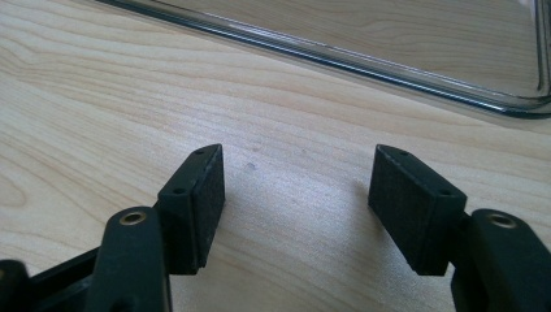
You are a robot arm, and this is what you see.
The spot at column 43, row 124 and the spot at column 398, row 31: which is further from the camera? Tell me briefly. Answer: That's the spot at column 398, row 31.
distance camera the spot at column 320, row 154
I need it in m. No need to be exact. Tell me briefly. Answer: Close to 0.12 meters.
Camera-to-spot at column 538, row 135 range, in m? No need to be exact. Tell me briefly. Answer: It's about 0.12 meters away.
how far the spot at column 320, row 154 from the spot at column 43, row 124
I need it in m. No need to be exact. Tell me briefly. Answer: Roughly 0.12 meters in a straight line.
I want the depth gap: how far behind the spot at column 410, row 261 is the spot at column 410, row 55, in m? No need to be exact. Tell me briefly. Answer: It's 0.07 meters farther away.
Please tell me the depth of the spot at column 481, row 285 as seen from the camera. I need it in m. No need to be exact. Tell me briefly. Answer: It's 0.05 meters away.
Work out how far the spot at column 481, row 285 is from the spot at column 538, row 135. I need it in m. No need to be exact. Tell me briefly. Answer: Roughly 0.10 meters.
How far apart, point to point, are the spot at column 410, row 261 and the spot at column 410, row 55, in m? No need to be exact. Tell me briefly. Answer: It's about 0.11 meters.
